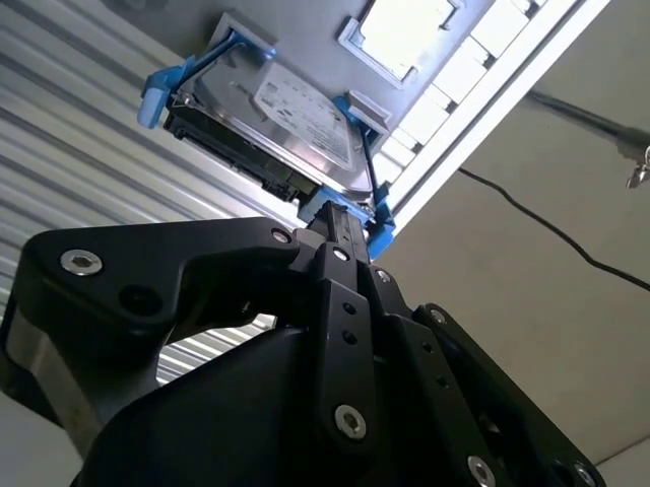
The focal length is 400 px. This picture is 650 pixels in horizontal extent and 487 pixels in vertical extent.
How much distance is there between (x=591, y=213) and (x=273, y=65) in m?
1.41

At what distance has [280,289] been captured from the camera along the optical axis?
0.11 m

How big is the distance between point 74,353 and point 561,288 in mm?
1734

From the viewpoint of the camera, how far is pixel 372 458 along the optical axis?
0.06m

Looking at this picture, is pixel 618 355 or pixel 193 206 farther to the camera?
pixel 618 355

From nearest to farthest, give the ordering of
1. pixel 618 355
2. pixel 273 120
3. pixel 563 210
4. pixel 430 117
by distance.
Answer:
pixel 273 120 < pixel 430 117 < pixel 563 210 < pixel 618 355

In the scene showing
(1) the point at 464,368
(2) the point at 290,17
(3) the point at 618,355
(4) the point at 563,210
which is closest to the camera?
(1) the point at 464,368

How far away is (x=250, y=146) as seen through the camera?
0.539 feet

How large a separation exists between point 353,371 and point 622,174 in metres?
1.51

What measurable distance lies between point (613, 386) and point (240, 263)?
7.660 feet

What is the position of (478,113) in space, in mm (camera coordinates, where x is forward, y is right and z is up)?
(312, 121, 100)

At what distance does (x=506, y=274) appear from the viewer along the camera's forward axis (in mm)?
1467

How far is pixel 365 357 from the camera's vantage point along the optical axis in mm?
82

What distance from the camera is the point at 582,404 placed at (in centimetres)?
194.6

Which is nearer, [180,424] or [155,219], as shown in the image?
[180,424]

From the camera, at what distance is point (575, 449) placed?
0.09 meters

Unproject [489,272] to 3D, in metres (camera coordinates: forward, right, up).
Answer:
(1.457, 0.602, -0.113)

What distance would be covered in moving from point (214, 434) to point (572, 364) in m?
2.12

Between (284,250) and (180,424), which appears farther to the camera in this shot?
(284,250)

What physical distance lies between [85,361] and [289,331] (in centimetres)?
4.1

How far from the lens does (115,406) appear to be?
0.211ft

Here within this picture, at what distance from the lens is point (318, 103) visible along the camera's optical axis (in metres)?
0.25

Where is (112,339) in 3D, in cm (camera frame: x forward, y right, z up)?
(6.6, -3.5, -1.6)
